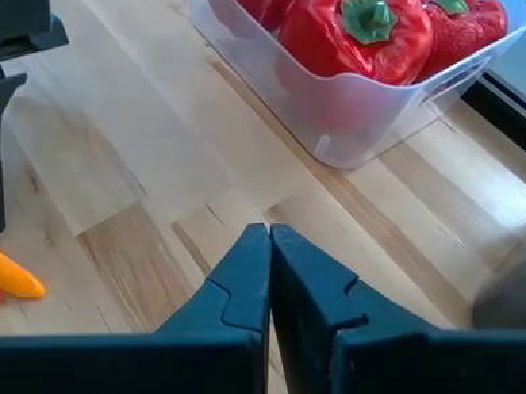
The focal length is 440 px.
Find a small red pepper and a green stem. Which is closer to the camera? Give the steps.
Small red pepper: at (467, 15), depth: about 25.4 cm
Green stem: at (368, 15), depth: about 22.3 cm
Compare the depths: 22.3 < 25.4
Answer: green stem
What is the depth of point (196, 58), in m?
0.31
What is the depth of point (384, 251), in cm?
24.6
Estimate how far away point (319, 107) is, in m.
0.24
